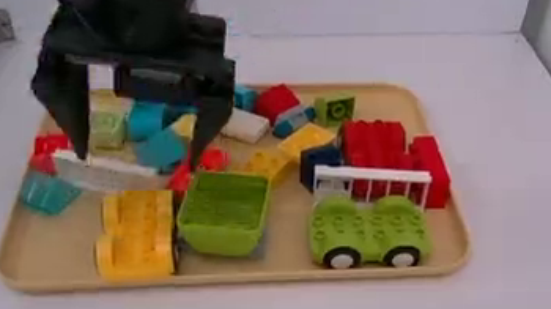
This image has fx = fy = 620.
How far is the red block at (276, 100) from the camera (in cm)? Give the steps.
Actual size ≈ 4.1 cm
Edge pixels: (259, 114), (292, 90)
Size in pixels = √((292 - 259)² + (114 - 90)²) = 41 px
Distance = focal length · actual size / size in pixels = 620 · 4.1 / 41 = 62.0 cm
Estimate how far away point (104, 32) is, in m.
0.348
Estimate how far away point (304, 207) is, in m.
0.543
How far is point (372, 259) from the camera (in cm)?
48.9
